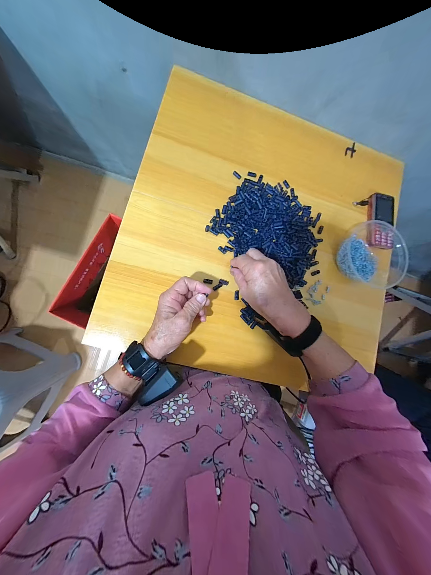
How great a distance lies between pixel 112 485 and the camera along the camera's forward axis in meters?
0.168

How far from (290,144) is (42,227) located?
98.7 centimetres

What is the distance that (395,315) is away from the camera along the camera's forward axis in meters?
1.062

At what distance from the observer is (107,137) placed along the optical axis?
64.1 centimetres

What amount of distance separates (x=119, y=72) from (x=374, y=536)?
852 mm

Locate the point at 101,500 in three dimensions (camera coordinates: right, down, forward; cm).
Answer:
(-9.8, 18.3, 15.9)

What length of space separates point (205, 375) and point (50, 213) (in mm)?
970

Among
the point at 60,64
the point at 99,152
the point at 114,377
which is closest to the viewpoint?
the point at 114,377

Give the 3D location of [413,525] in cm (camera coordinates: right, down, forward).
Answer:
(17.4, 20.9, 16.2)

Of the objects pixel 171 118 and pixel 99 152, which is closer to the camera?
pixel 171 118

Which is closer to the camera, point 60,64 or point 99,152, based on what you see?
point 60,64

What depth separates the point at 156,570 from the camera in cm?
12.6

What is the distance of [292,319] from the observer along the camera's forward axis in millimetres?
274

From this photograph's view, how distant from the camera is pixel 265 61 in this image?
38.2cm

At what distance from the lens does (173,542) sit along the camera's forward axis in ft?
0.459

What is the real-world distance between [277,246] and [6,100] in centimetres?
108.1

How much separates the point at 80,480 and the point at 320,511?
0.790ft

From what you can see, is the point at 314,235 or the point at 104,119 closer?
the point at 314,235

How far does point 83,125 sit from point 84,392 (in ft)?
2.597

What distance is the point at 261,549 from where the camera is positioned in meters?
0.142

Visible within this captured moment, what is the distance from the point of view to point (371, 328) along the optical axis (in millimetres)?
414

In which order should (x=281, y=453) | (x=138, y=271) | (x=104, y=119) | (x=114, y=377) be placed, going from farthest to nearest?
(x=104, y=119) > (x=138, y=271) > (x=114, y=377) > (x=281, y=453)

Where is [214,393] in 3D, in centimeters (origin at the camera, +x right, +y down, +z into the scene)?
(-0.1, 17.1, 29.6)
